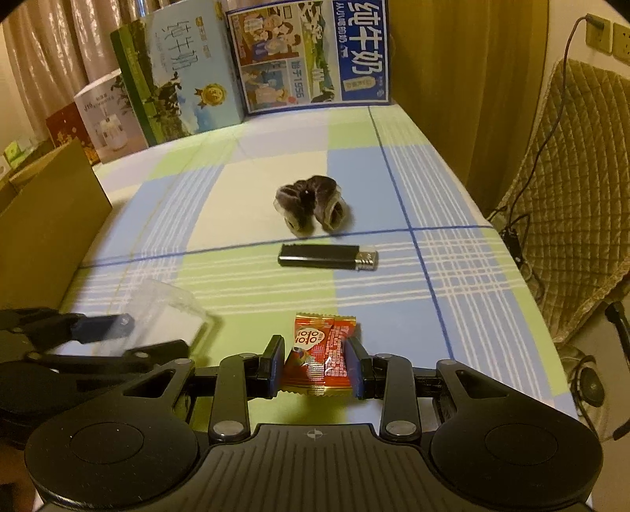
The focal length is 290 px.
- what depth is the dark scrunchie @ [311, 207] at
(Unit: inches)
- Around 10.4 inches
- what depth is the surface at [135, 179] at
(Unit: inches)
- Around 16.5 inches
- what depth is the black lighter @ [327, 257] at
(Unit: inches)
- Around 9.7 inches
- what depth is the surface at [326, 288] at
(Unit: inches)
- Around 9.2 inches
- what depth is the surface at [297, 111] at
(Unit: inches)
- Around 19.8 inches
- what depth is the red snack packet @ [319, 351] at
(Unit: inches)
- Around 5.7 inches
